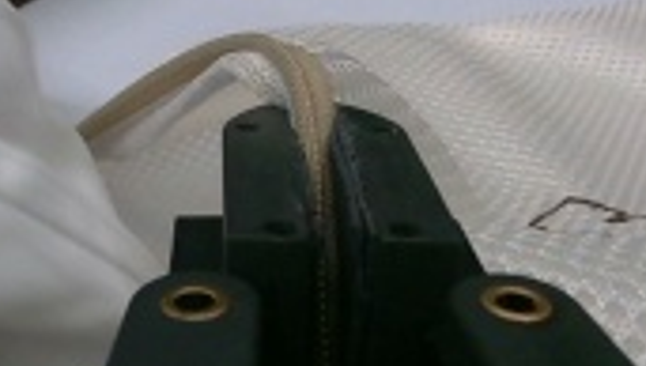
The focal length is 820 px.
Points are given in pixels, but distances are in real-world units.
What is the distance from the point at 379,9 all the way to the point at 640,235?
0.162m

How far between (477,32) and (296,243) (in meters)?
0.272

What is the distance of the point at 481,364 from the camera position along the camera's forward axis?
0.065 metres

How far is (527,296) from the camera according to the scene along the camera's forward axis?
7.4cm

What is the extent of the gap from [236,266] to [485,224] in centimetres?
18.2

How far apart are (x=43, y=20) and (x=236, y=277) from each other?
0.334 m

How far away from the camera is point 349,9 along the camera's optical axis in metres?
0.370

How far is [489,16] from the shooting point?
35.8 centimetres

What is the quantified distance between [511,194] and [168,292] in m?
0.206

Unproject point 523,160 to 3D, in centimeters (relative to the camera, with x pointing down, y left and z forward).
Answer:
(-0.8, -6.5, 27.8)

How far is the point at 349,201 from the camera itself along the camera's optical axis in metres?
0.088

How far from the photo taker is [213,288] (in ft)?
0.241

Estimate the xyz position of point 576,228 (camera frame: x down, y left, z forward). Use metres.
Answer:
(0.013, -0.075, 0.257)

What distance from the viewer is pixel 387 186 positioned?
8.8 centimetres

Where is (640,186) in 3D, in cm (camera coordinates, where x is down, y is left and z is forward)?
(0.1, -10.0, 27.2)

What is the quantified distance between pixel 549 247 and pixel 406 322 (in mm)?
172

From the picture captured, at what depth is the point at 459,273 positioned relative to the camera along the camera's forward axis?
79mm

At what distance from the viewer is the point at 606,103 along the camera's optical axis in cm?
30.2
